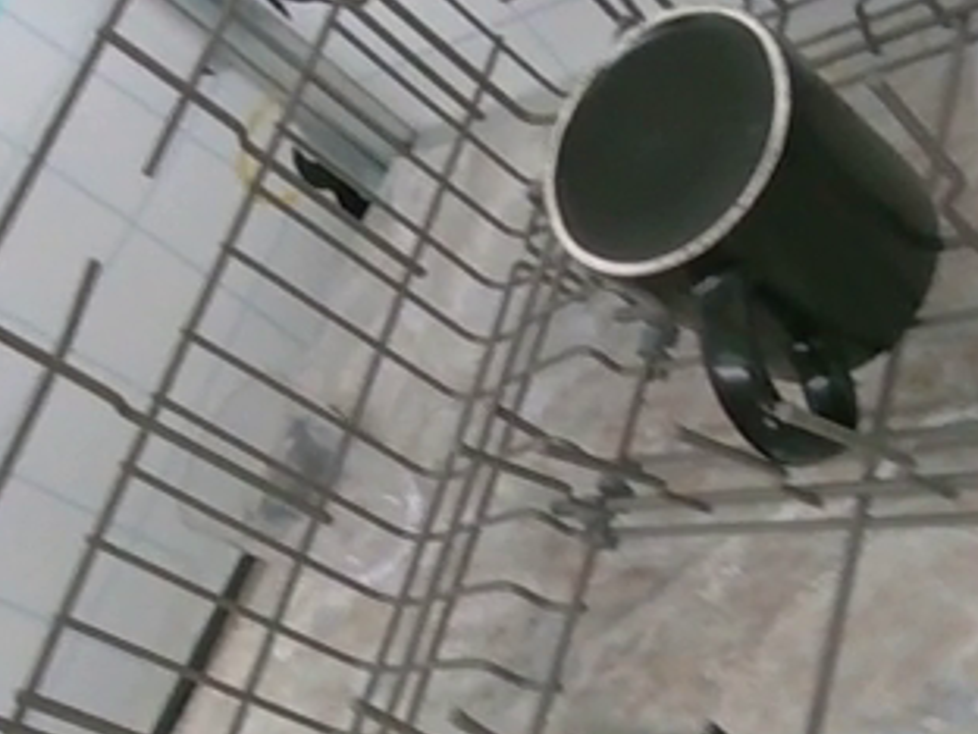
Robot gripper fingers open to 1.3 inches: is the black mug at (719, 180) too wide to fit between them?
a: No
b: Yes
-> b: Yes
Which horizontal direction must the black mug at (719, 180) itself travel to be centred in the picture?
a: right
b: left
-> b: left
